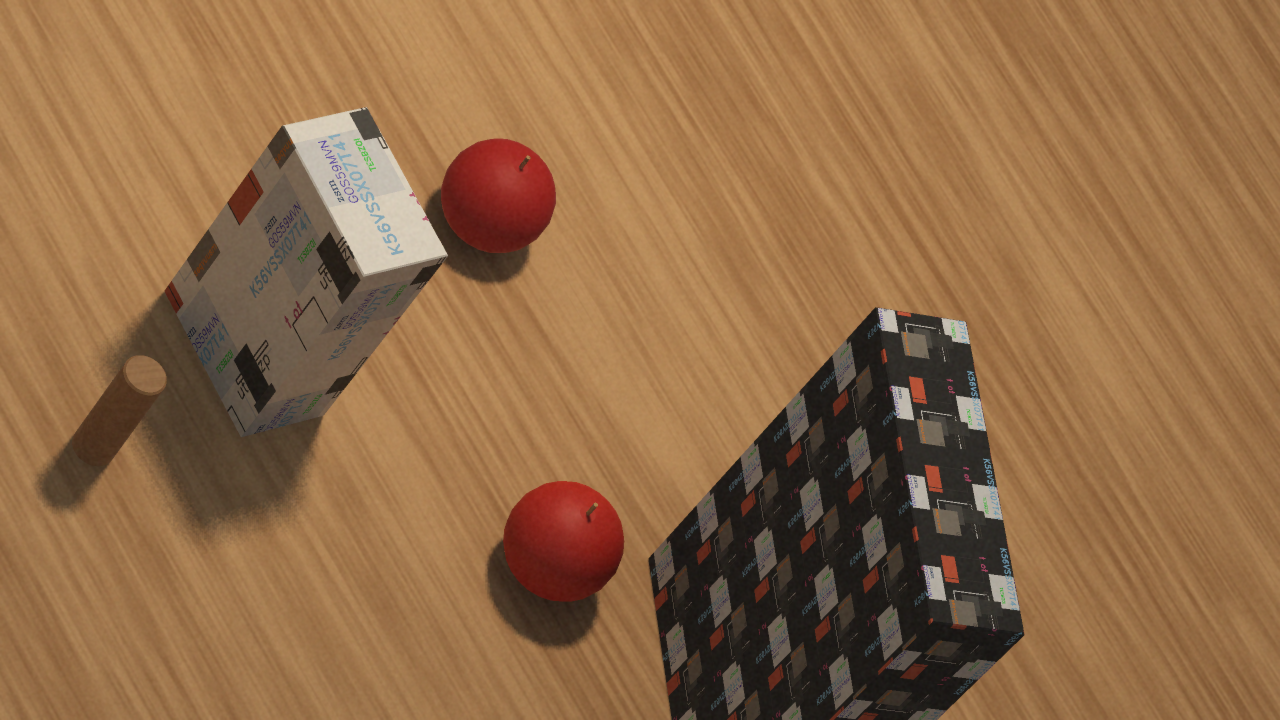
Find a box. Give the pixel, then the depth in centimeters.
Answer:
(305, 271), 282.3 centimeters

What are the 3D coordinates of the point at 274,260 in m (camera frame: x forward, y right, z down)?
(2.843, -0.195, -0.053)

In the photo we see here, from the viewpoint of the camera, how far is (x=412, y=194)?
282.6cm

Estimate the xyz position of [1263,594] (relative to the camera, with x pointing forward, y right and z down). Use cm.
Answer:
(319.0, 37.4, 14.1)

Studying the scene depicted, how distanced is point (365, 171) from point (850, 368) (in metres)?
0.28

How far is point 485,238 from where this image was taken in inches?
118.96

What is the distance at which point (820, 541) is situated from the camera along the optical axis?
280.9 cm

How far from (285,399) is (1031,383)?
0.53 metres

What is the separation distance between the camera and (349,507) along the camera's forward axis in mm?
2914

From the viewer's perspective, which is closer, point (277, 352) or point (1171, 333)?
point (277, 352)

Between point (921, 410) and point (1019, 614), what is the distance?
123 mm

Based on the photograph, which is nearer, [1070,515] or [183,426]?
[183,426]

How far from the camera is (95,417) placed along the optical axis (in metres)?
2.83

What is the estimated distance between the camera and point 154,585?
111.33 inches

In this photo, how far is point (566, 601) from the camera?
2925mm

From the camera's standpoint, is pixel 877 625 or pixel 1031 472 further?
pixel 1031 472

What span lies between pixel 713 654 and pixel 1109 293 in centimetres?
48.5

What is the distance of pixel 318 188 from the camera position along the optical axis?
2799mm
